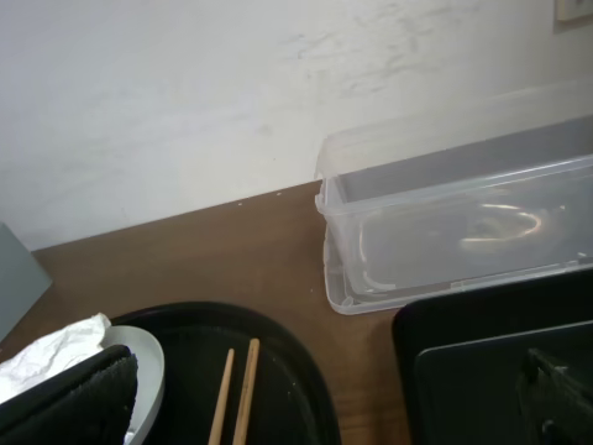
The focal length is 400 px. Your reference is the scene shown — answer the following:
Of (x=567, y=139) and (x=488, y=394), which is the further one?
(x=567, y=139)

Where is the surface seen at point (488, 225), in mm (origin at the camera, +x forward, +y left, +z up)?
(305, -151, -2)

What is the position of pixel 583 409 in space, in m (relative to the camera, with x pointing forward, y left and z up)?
(0.067, -0.051, -0.033)

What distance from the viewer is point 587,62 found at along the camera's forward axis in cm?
52.6

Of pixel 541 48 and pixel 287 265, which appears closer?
pixel 287 265

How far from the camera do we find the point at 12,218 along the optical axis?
68.1 cm

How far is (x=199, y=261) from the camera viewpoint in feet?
1.69

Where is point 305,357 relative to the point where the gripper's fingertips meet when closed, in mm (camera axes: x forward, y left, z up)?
(203, -1, -66)

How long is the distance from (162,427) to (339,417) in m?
0.14

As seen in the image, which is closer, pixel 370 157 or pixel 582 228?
pixel 582 228

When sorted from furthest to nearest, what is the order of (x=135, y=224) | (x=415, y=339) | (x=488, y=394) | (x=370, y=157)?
1. (x=135, y=224)
2. (x=370, y=157)
3. (x=415, y=339)
4. (x=488, y=394)

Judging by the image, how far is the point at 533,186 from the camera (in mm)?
274

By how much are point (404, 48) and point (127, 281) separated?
0.47 meters

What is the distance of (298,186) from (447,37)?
297 millimetres

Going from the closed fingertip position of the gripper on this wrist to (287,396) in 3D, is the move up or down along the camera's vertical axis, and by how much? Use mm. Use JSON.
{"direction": "down", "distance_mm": 91}

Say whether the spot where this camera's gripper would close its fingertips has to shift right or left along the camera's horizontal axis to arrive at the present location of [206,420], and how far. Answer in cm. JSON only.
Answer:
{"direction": "left", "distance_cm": 7.1}

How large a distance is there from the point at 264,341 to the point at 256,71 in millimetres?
376

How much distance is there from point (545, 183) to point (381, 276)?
148 millimetres

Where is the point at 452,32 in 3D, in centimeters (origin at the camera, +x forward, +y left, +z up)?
(51.8, -20.9, 25.3)

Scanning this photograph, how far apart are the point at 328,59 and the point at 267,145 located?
0.15 m

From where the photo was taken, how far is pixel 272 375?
0.31 m

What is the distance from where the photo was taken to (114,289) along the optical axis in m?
0.52

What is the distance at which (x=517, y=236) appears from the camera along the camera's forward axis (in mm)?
312

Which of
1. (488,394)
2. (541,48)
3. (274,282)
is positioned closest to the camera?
(488,394)

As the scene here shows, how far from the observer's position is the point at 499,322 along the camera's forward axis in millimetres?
274

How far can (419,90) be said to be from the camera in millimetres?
557

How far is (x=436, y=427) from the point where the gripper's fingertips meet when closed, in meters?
0.19
